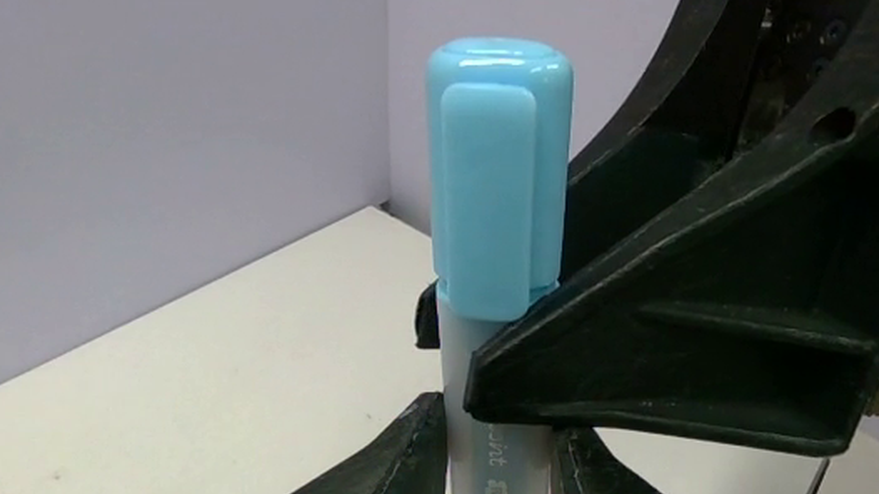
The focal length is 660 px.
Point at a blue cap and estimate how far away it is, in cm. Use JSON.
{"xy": [501, 92], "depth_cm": 9.8}
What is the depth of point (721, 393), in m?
0.14
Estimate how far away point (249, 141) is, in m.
0.74
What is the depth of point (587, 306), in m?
0.12
